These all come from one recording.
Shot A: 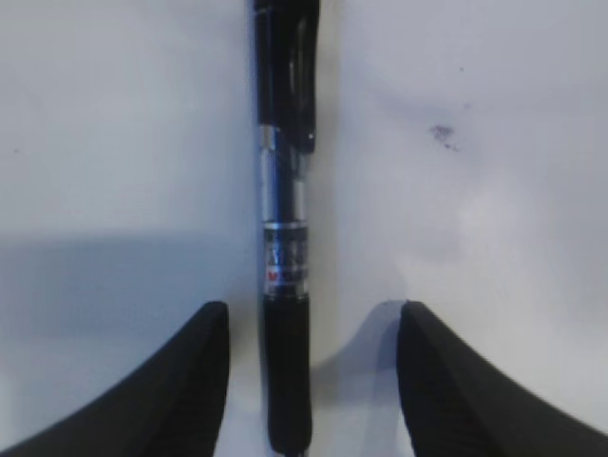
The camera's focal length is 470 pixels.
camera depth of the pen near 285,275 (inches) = 4.3
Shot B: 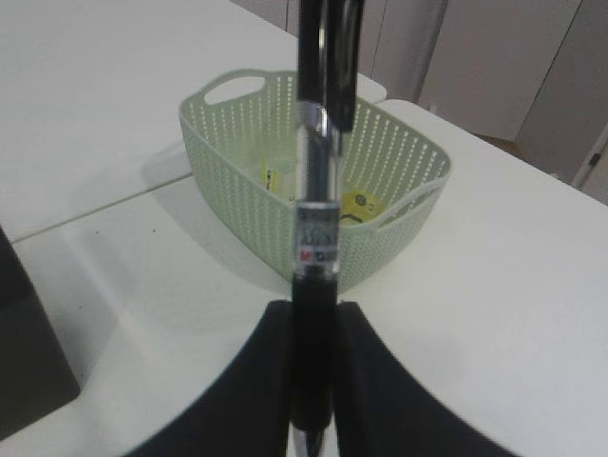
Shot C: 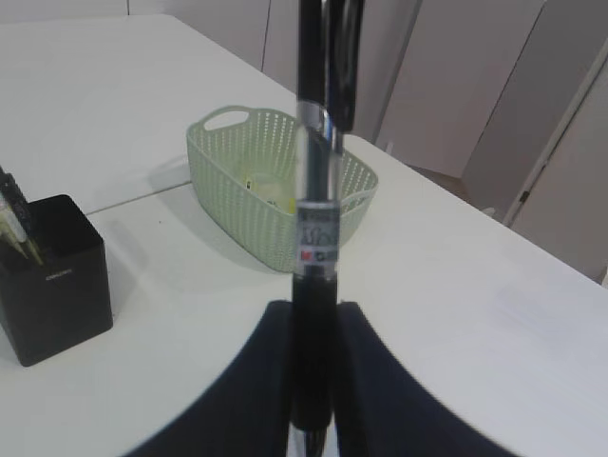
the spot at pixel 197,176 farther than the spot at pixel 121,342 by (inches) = 4.6
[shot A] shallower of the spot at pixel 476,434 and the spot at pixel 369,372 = spot at pixel 476,434
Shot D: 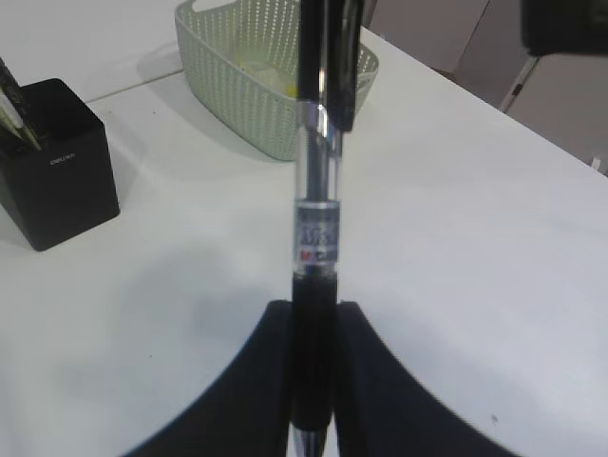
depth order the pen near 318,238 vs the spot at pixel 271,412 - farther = pen near 318,238
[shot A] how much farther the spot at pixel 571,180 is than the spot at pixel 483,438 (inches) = 2.0
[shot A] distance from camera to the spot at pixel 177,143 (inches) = 4.5
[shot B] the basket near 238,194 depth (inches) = 13.4
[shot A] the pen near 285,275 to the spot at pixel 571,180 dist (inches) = 3.0
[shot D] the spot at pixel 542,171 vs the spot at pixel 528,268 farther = spot at pixel 542,171
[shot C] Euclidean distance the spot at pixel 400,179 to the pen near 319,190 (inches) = 24.2
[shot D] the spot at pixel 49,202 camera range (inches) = 14.1
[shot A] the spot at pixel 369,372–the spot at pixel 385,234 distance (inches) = 1.4
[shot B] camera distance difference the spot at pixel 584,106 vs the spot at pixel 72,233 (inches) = 41.8
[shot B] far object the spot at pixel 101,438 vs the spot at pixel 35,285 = spot at pixel 35,285
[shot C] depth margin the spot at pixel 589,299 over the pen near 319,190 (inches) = 18.0
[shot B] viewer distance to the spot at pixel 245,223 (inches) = 14.1
